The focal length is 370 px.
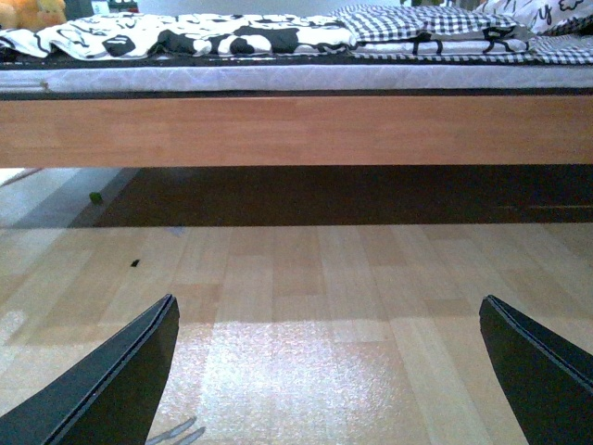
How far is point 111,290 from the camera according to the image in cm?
93.9

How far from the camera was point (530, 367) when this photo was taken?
0.082 m

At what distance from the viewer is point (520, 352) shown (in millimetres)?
85

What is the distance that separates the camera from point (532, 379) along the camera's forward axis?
0.082 meters

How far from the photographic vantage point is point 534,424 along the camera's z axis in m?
0.082

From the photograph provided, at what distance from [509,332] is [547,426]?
2.0cm

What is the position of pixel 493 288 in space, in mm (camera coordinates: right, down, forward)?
(506, 160, 941)

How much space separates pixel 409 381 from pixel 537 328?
69.6cm

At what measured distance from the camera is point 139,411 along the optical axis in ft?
0.268

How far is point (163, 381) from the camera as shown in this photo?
9.2 centimetres

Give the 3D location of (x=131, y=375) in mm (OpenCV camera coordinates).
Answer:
(-35, 31, 78)

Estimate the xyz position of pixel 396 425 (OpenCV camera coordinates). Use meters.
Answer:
(0.170, 0.340, 0.626)

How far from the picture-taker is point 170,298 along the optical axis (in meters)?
0.098

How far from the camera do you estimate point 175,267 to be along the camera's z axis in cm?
102.1

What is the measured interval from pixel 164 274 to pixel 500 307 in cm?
99.5
